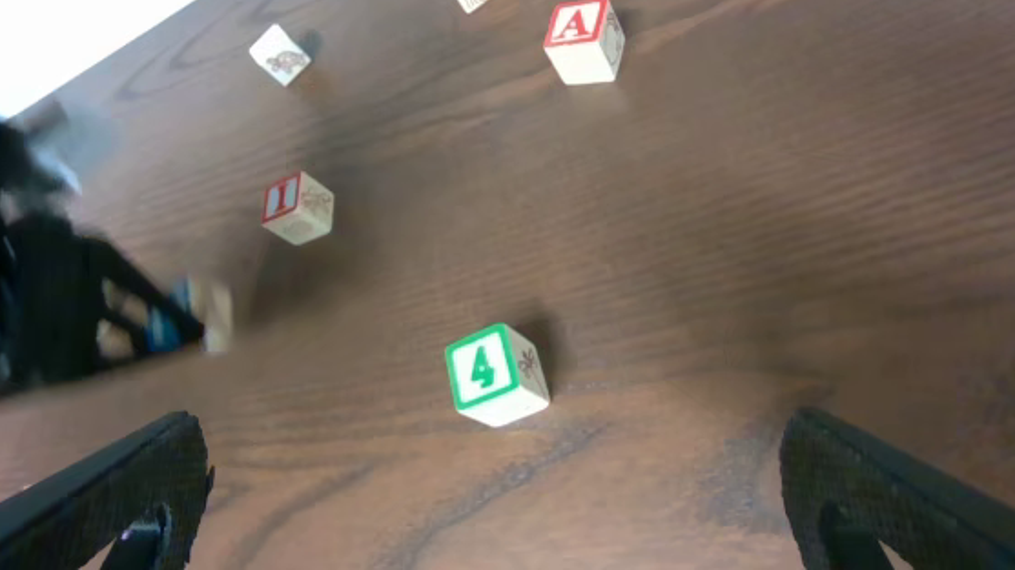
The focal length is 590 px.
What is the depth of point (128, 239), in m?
0.480
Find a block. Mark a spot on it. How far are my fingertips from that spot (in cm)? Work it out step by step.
Where the fingertips would meet: pixel (483, 456), depth ≈ 9.5 cm
Block: pixel (492, 359), depth ≈ 23.7 cm
Ahead = object depth − fingertip depth = 23.7 − 9.5 = 14.2 cm
Right of the fingertips ≈ 0.3 cm
Down from the fingertips ≈ 1.3 cm
Straight-line distance = √(ahead² + right² + down²) = √(14.2² + 0.3² + 1.3²) = 14.3 cm
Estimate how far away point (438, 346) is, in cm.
28.9
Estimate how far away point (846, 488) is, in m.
0.076
